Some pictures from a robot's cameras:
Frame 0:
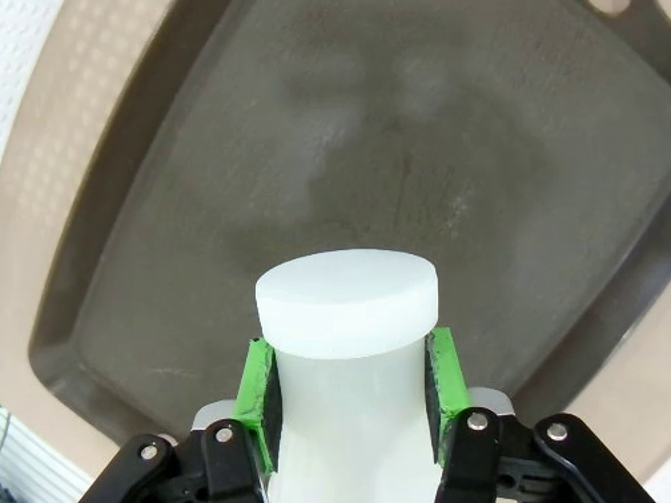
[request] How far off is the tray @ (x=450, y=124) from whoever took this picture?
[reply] 8.8 inches
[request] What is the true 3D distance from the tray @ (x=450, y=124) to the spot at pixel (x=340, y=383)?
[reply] 5.9 inches
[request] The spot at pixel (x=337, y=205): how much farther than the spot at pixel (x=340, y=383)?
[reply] 4.8 inches
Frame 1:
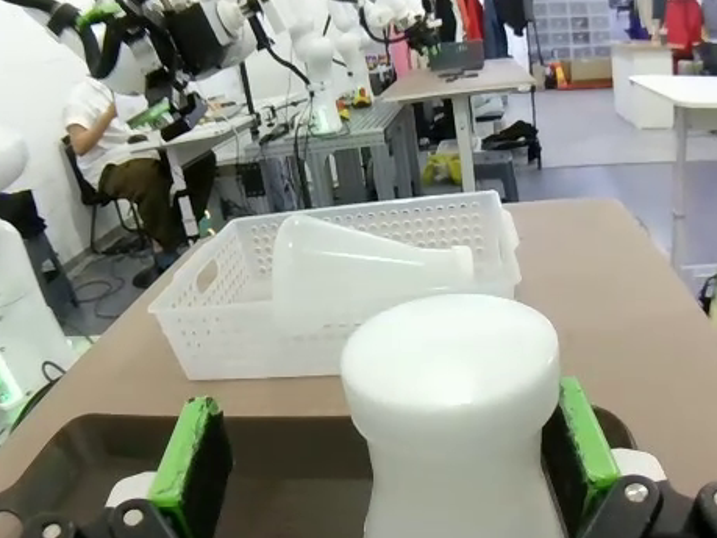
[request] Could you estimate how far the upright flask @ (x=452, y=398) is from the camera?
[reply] 4.3 inches
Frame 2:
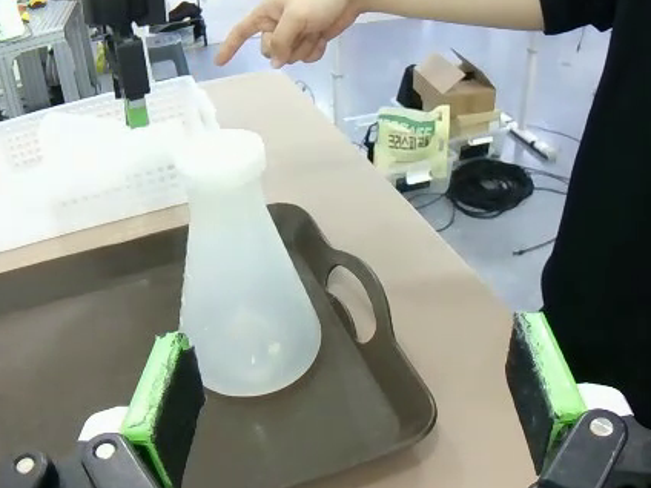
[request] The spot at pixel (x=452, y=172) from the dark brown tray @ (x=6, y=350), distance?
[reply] 76.1 inches
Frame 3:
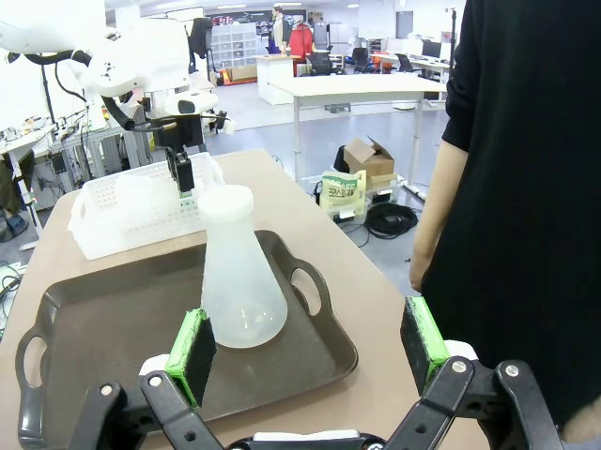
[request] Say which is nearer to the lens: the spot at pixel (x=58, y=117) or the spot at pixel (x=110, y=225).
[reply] the spot at pixel (x=110, y=225)
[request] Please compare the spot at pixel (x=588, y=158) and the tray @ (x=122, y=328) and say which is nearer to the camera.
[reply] the spot at pixel (x=588, y=158)
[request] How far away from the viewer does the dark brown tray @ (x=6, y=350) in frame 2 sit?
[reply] 16.3 inches
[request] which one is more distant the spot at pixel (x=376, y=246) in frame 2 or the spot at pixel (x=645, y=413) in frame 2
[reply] the spot at pixel (x=376, y=246) in frame 2
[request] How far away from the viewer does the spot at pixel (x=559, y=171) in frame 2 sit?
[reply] 89.0 inches
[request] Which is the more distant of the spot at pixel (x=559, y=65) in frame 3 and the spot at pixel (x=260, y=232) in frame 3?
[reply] the spot at pixel (x=260, y=232) in frame 3
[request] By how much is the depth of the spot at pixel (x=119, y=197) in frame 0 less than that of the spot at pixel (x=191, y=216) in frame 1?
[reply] 86.3 inches
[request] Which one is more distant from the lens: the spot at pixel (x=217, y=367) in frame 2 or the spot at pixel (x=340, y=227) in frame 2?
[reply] the spot at pixel (x=340, y=227) in frame 2
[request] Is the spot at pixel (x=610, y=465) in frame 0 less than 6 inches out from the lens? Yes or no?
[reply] yes
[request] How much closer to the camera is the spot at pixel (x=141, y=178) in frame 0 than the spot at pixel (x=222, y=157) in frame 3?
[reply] 25.1 inches
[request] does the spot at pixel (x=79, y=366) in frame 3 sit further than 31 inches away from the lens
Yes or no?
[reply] no
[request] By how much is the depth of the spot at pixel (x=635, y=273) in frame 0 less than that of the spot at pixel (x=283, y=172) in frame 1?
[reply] 84.3 inches
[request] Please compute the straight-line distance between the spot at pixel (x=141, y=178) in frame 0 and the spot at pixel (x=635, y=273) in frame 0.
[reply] 10.8 inches
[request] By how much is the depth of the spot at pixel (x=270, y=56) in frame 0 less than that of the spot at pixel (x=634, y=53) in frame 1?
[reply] 172.8 inches
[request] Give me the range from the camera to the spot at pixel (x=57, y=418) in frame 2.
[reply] 14.2 inches
